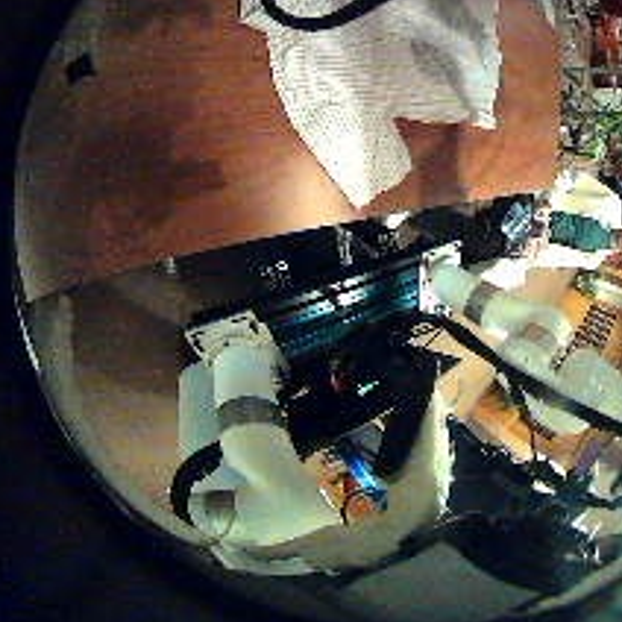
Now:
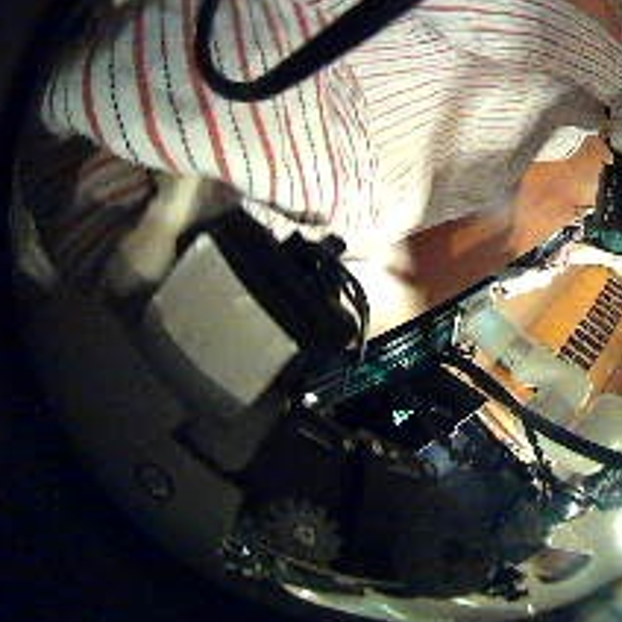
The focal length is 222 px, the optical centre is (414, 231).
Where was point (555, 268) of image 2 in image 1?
[528, 260]
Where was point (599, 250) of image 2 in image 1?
[570, 249]
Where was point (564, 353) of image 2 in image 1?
hidden
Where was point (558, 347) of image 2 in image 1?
hidden
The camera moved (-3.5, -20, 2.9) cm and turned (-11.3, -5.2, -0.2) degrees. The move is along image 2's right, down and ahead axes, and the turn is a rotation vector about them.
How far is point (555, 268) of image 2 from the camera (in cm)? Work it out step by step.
In image 1: (528, 260)
Lens distortion: too large to triangulate
Depth by eye ~ 83.8 cm
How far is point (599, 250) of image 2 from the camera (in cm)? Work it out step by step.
In image 1: (570, 249)
Lens distortion: too large to triangulate
Depth by eye ~ 94.0 cm
